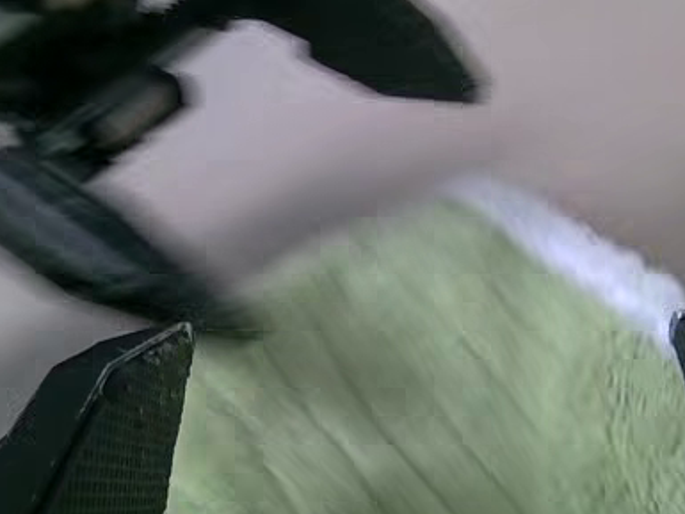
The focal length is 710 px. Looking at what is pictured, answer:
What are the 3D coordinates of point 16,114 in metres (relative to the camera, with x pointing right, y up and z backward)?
(-0.067, 0.029, -0.149)

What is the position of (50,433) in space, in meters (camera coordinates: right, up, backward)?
(-0.028, -0.017, -0.067)

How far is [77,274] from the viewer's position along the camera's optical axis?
0.118 m

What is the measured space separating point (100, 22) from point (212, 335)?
0.081m

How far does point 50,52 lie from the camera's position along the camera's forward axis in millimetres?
150

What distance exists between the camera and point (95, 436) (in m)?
0.069

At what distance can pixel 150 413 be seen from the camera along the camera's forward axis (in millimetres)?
85

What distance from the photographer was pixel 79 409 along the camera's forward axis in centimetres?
7.0

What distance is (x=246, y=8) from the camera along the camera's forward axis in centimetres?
18.6

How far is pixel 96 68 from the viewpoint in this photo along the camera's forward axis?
0.163 meters

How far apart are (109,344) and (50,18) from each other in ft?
0.289

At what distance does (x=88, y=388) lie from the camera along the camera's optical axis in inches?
2.87

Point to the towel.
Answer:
(411, 479)
